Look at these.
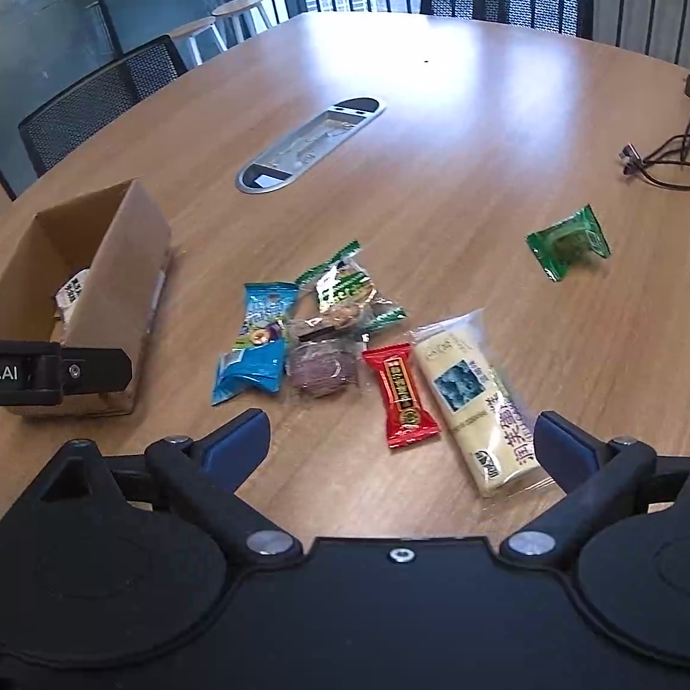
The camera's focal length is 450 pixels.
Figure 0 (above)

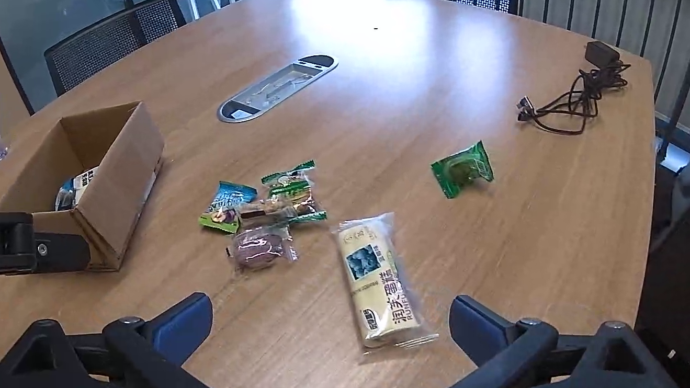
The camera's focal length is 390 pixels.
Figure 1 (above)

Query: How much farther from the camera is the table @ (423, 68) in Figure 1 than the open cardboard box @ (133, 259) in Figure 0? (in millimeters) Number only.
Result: 285
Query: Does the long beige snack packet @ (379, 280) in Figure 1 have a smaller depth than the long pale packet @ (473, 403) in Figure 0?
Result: no
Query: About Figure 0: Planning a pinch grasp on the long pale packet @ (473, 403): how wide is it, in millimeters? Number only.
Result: 42
